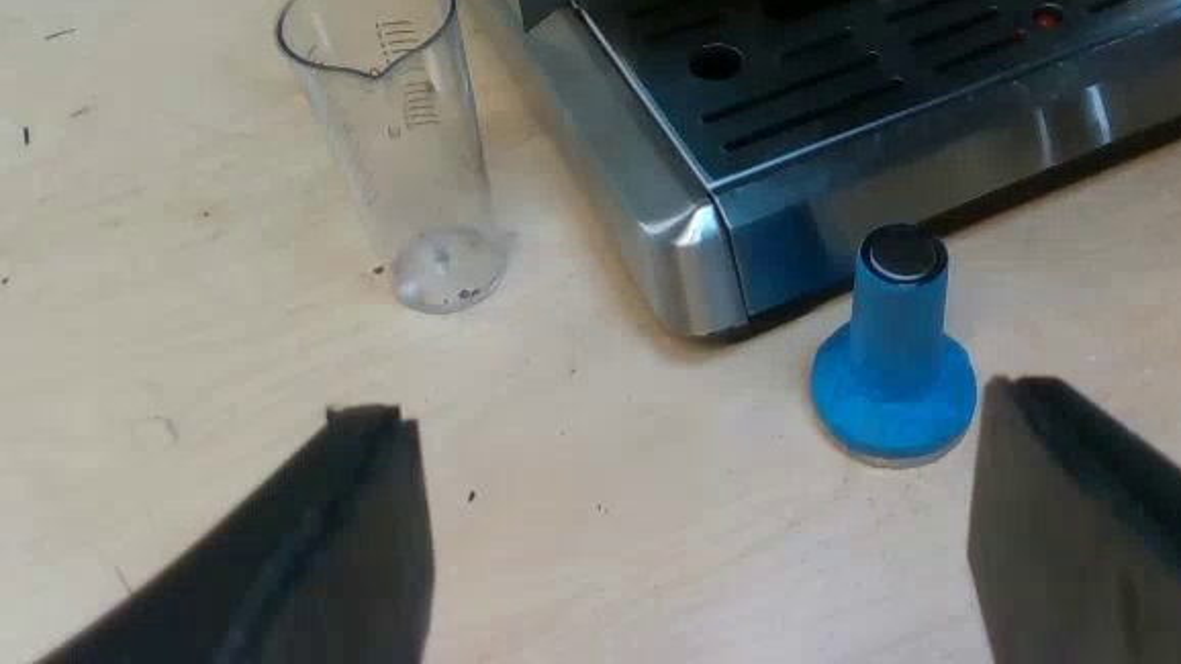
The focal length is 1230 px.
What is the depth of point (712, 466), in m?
0.380
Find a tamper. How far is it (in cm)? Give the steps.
Location: (893, 342)
Edges: (892, 225), (892, 462)
Span in the image = 462 - 225 = 237 px
Physical span ~ 7.2 cm
Distance from the camera = focal length * physical span / span in the image = 1230 * 7.2 / 237 = 37.4 cm
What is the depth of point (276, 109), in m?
0.519
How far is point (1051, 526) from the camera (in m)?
0.100
